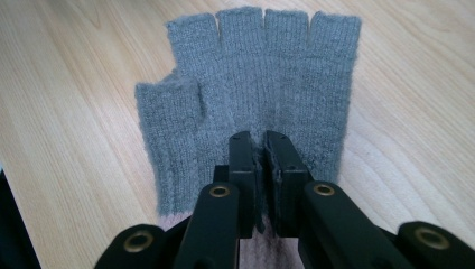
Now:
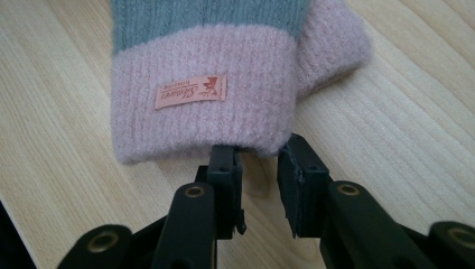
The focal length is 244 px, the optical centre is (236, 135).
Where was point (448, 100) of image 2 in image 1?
hidden
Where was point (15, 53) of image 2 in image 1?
[74, 170]
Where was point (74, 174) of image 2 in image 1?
out of view
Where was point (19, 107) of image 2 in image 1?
[74, 215]
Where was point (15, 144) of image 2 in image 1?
[67, 246]
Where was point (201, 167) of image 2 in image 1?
on the gripper
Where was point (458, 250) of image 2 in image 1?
on the gripper
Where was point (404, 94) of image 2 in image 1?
hidden
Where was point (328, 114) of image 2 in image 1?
hidden
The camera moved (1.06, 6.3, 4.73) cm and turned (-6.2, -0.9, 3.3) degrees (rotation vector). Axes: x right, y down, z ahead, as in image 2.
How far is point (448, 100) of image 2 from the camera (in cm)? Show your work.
Match in image 1: hidden, so can't triangulate
Estimated depth ~ 11.4 cm
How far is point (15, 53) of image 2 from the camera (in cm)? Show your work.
Match in image 1: (74, 170)
Lens distortion: small
Without the rotation = (74, 170) rotated by (6.2, 0.9, -3.3) degrees = (83, 152)
Disparity in y = 152 - 53 = 99 px
Pixels from centre = 152 - 135 = 17 px
Depth = (focal length * move down - pixels from centre * move ahead) / disparity = (244 * 6.3 - 17 * 4.73) / 99 = (1537.2 - 80.41) / 99 = 1456.79 / 99 = 14.7 cm
